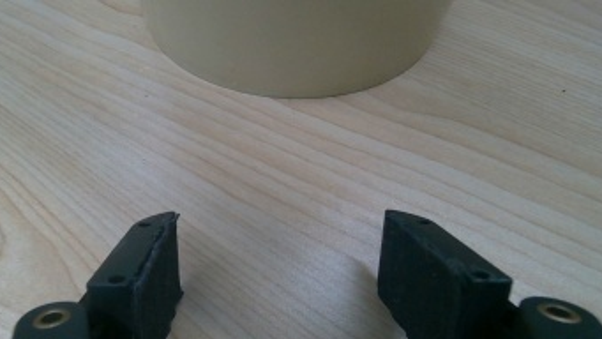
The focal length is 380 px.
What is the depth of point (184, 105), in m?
0.143
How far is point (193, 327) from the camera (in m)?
0.101
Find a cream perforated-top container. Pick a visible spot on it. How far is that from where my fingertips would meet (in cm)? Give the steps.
Where the fingertips would meet: pixel (278, 241), depth ~ 11.2 cm
Cream perforated-top container: pixel (299, 45), depth ~ 12.6 cm
Ahead = object depth - fingertip depth = 12.6 - 11.2 = 1.4 cm
Right of the fingertips ~ 0.8 cm
Down from the fingertips ~ -6.3 cm
Straight-line distance = sqrt(ahead**2 + right**2 + down**2) = sqrt(1.4**2 + 0.8**2 + (-6.3)**2) = 6.5 cm
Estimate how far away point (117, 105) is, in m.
0.143
